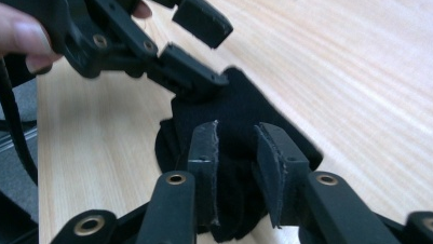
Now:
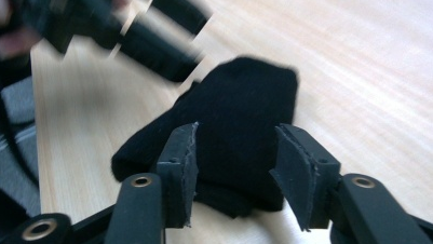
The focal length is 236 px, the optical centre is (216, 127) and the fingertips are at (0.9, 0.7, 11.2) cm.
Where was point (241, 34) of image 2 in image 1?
[253, 43]
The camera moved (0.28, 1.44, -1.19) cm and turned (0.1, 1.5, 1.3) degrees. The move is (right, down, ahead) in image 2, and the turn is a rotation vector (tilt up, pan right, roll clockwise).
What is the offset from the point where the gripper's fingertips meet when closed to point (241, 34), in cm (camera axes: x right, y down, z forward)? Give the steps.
Match in image 1: (253, 43)
Lens distortion: small
With the camera's turn undone = (253, 43) rotated by (-0.1, -1.5, -1.3) degrees = (245, 43)
Parallax in y = 43 - 34 = 9 px, too small to triangulate
Depth by eye: about 23.9 cm
Right of the camera = (x - centre x) * depth / focal length = (241 - 216) * 23.9 / 236 = 2.5 cm
Down from the camera = (y - centre y) * depth / focal length = (34 - 127) * 23.9 / 236 = -9.4 cm
From the fingertips = (right, down, depth) - fingertips = (2.5, -9.4, 23.9) - (0.9, 0.7, 11.2) = (1.6, -10.1, 12.7) cm
If I closed now, would that point be between the fingertips? no
